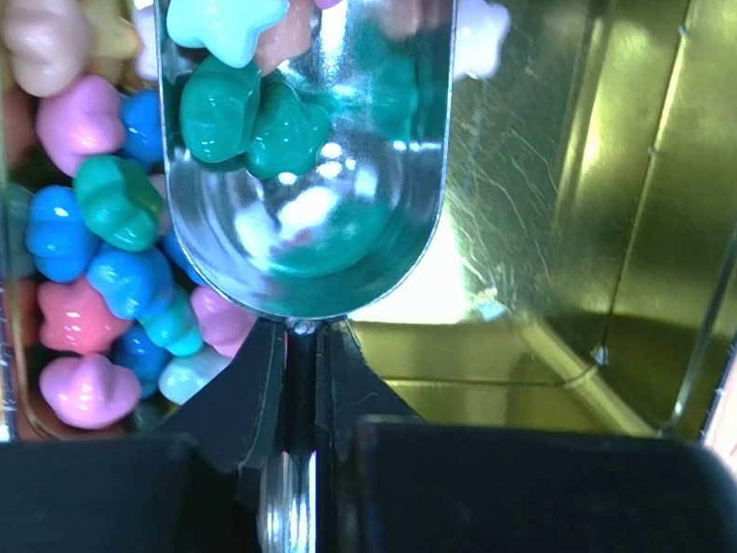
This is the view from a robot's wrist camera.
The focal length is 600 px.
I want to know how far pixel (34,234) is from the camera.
0.127 meters
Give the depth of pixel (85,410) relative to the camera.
0.138 meters
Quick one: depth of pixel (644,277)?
0.187 meters
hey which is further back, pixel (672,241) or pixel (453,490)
pixel (672,241)
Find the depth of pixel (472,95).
0.191 meters
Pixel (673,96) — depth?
0.172 meters
